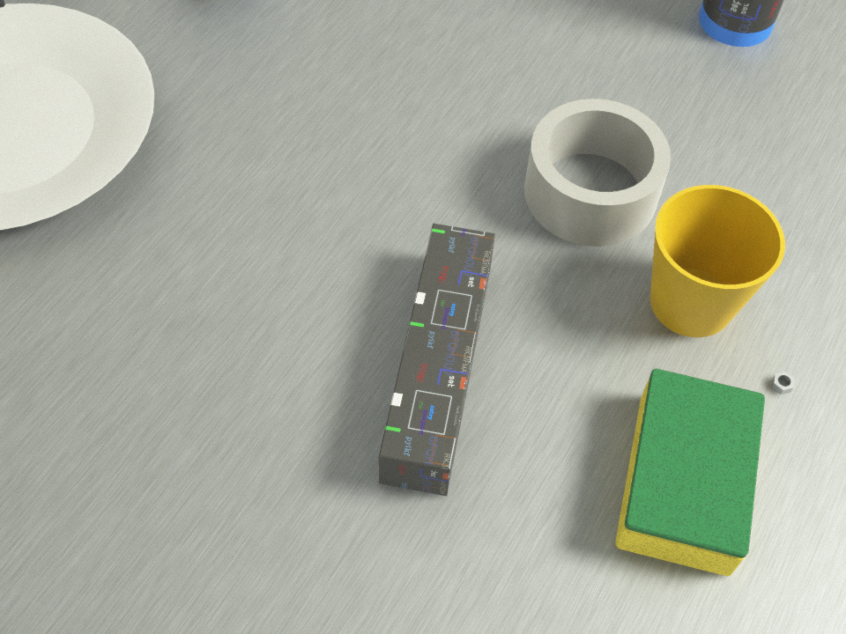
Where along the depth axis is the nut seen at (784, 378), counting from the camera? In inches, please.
29.0
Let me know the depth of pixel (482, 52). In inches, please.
35.3
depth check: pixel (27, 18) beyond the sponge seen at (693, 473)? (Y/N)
Y
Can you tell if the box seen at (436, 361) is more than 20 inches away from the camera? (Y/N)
Y
